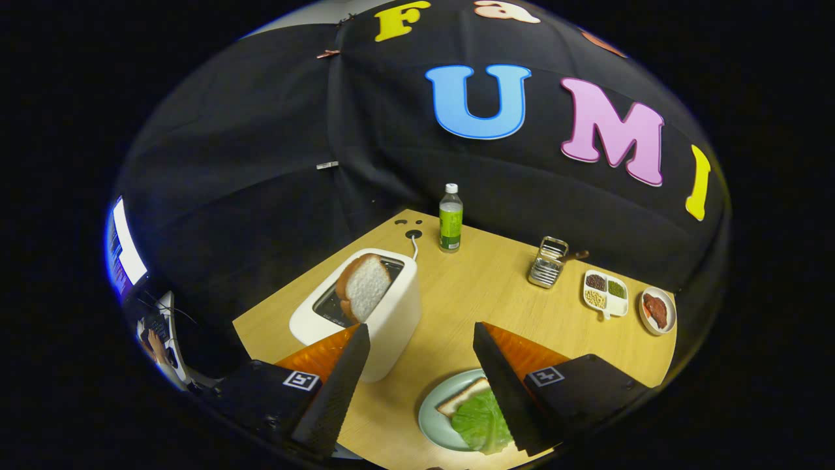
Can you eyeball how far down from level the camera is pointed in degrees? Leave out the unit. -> 33
